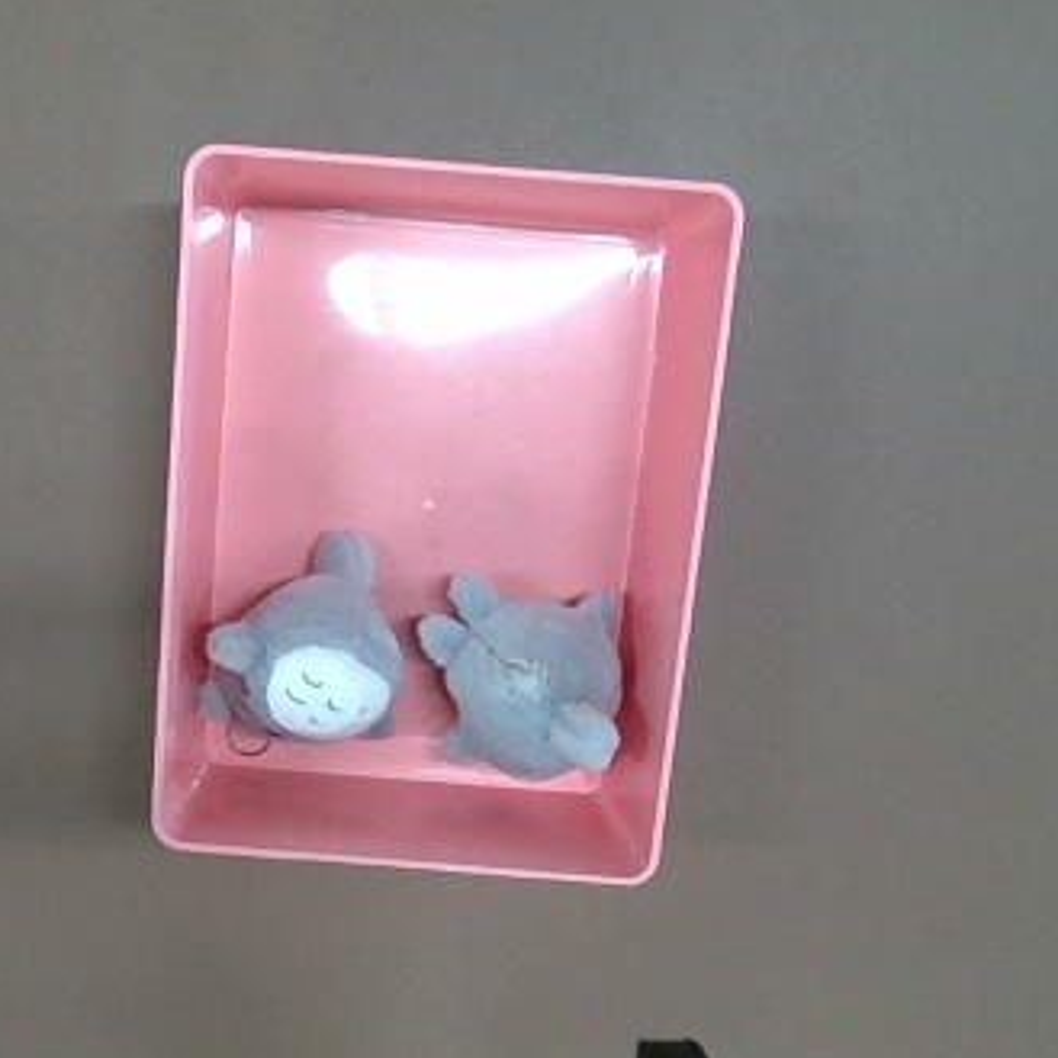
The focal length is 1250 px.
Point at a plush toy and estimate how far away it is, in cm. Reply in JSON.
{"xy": [313, 664], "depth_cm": 60.1}
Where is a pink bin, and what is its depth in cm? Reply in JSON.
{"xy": [455, 364], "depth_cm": 64.2}
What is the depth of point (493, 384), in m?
0.643
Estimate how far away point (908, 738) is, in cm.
67.5
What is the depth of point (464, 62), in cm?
61.4
